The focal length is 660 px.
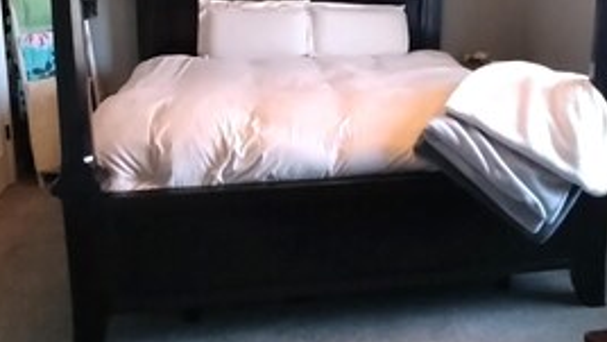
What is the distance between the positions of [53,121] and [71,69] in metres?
2.03

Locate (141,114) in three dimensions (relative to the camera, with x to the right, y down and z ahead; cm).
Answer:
(-56, -21, 236)

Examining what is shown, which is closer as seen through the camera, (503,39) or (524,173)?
(524,173)

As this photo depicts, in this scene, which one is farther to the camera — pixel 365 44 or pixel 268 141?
pixel 365 44

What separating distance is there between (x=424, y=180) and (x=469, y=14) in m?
2.55

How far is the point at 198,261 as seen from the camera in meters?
2.36

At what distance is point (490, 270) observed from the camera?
2.52 m

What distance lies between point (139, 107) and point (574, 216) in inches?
66.2

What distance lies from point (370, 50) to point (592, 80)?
5.85 feet

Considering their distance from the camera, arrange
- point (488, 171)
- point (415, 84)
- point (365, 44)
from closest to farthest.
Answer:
point (488, 171) < point (415, 84) < point (365, 44)

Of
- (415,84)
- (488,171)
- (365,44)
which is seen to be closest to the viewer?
(488,171)

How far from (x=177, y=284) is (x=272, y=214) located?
411mm

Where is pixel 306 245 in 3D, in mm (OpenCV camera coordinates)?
(20, 256, 2382)

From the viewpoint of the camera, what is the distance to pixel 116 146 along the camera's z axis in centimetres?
227

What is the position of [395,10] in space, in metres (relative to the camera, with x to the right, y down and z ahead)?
(0.60, -1.05, 4.16)

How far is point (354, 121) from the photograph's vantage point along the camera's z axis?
2.39 metres

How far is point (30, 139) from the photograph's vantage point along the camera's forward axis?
4.06 m

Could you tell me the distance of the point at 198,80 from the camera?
298cm

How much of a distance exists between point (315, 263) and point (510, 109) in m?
0.88

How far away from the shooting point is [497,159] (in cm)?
222

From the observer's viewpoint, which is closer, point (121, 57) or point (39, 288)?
point (39, 288)

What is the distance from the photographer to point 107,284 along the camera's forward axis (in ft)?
7.70

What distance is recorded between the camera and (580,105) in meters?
2.26
